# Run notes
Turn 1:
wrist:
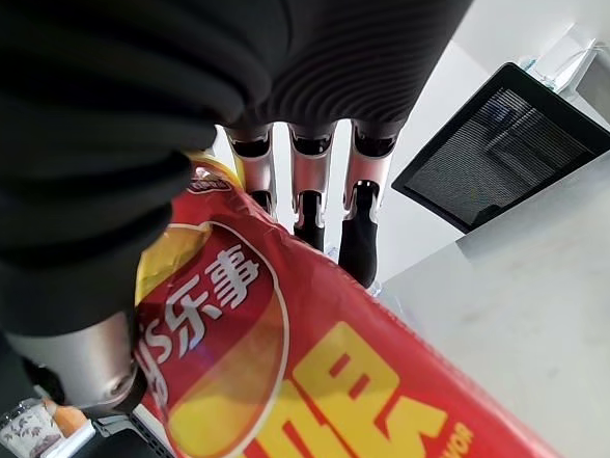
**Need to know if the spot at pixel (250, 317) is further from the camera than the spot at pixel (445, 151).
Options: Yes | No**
No

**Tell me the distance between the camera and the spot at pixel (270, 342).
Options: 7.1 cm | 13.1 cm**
7.1 cm

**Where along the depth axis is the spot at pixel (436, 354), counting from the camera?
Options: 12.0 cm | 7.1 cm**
7.1 cm

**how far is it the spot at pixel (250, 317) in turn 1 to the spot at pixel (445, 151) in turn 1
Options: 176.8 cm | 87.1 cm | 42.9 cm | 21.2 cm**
87.1 cm

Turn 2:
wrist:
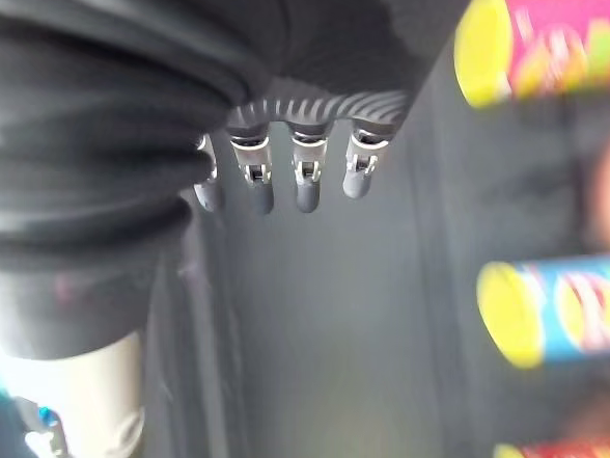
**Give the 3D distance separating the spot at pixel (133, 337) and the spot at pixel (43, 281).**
2.2 cm

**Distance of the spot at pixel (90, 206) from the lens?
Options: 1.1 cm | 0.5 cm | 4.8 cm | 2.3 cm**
4.8 cm

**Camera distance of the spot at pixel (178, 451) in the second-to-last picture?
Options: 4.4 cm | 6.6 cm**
6.6 cm

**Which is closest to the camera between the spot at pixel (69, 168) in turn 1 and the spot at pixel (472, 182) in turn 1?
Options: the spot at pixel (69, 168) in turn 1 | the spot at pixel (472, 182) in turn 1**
the spot at pixel (69, 168) in turn 1

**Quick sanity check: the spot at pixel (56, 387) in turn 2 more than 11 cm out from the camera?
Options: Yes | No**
No

